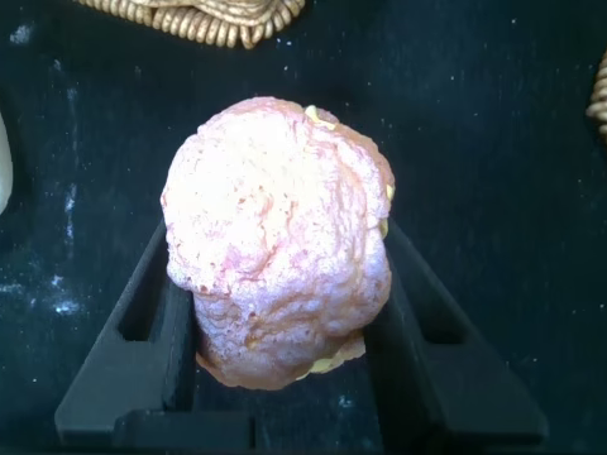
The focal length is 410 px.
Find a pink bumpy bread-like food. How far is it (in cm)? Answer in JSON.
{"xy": [276, 197], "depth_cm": 9.3}
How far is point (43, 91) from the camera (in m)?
0.135
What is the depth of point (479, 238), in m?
0.131
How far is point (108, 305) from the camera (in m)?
0.141
